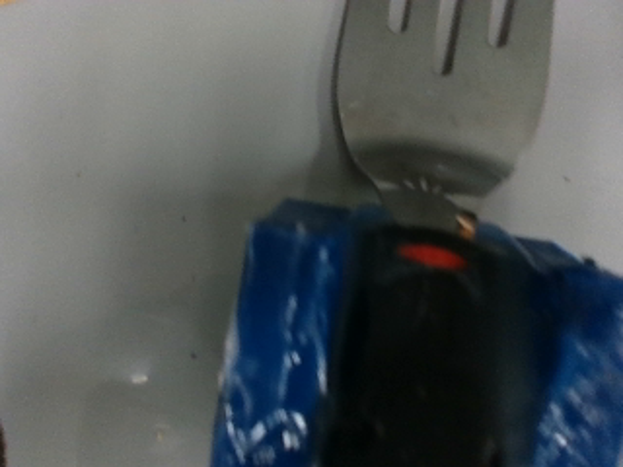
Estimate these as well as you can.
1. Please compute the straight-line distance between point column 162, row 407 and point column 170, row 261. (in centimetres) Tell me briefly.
It comes to 2.8 cm.
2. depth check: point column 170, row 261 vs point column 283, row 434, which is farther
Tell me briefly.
Point column 170, row 261 is further.
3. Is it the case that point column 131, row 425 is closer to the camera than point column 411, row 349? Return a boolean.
False
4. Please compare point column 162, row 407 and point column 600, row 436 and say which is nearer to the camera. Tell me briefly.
I'd say point column 600, row 436.
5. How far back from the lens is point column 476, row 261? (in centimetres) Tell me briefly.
Estimated at 8.3 cm.
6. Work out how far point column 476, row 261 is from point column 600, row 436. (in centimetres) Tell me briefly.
Approximately 2.6 cm.
